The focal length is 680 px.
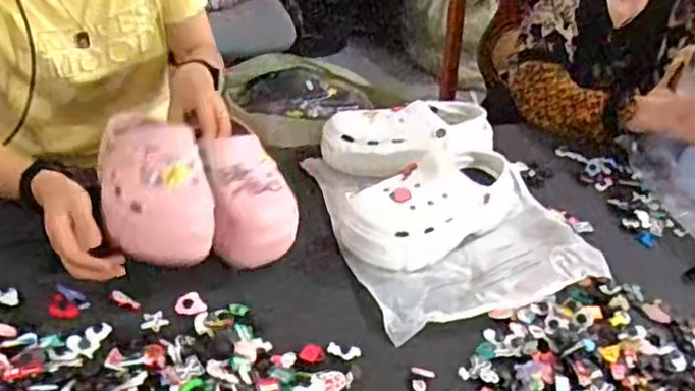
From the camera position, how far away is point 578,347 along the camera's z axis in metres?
0.75

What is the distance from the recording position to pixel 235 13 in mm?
2282

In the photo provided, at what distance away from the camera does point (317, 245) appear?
852 mm

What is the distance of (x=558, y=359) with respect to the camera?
2.387ft

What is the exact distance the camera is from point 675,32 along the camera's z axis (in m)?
1.30

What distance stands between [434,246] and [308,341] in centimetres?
20.0

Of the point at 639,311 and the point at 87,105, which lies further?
the point at 87,105

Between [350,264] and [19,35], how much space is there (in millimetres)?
538

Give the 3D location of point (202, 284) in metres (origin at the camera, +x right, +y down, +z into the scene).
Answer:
(-0.164, 0.101, 0.770)

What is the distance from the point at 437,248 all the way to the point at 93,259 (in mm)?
394

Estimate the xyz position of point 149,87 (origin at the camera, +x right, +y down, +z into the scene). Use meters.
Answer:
(-0.321, -0.176, 1.102)

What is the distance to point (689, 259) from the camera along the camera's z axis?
0.91m

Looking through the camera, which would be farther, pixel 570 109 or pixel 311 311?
pixel 570 109

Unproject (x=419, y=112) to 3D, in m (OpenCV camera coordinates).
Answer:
(0.101, -0.117, 0.958)

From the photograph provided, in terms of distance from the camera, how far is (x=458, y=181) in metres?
0.83

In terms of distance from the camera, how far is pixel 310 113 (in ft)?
4.48

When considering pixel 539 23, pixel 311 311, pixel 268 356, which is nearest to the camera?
pixel 268 356

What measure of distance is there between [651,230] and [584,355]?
0.30 meters

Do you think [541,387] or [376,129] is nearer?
[541,387]

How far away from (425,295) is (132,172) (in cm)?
35.1

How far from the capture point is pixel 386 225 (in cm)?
80.6

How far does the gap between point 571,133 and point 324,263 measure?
0.51 meters

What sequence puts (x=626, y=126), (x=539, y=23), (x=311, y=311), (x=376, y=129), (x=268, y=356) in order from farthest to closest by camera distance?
(x=539, y=23) > (x=626, y=126) > (x=376, y=129) > (x=311, y=311) > (x=268, y=356)
